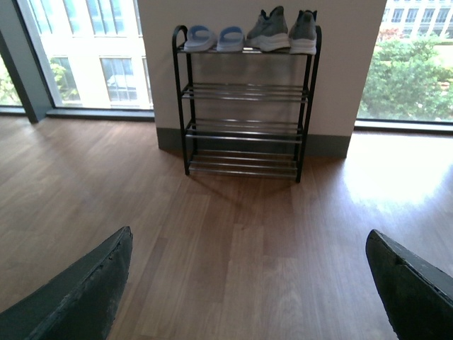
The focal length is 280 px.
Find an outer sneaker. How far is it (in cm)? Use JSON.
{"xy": [267, 35], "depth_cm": 94.7}
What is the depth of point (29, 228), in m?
1.002
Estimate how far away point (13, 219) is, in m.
1.044
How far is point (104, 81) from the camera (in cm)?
171.2
